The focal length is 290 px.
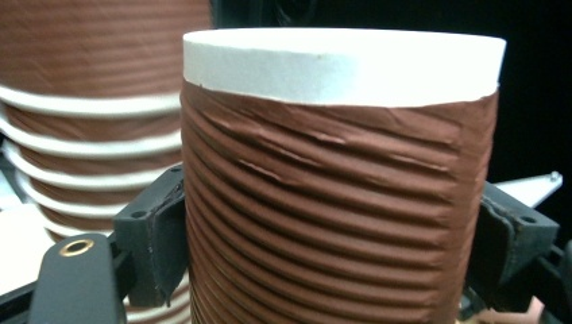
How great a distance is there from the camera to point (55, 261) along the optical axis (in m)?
0.059

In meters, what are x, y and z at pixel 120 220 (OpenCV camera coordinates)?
(-0.037, 0.013, 0.066)

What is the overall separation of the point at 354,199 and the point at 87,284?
2.00 inches

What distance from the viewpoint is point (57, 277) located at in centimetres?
5.5

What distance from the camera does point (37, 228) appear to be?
37.4 centimetres

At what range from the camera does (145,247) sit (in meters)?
0.067

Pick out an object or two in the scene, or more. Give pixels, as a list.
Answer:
- cup (337,203)

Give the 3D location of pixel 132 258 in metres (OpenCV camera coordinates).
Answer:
(-0.036, 0.022, 0.068)

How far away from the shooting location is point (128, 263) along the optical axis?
0.219 feet

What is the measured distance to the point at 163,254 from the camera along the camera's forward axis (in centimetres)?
7.2

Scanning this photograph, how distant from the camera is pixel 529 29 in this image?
0.739 meters

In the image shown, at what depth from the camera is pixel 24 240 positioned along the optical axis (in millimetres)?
355
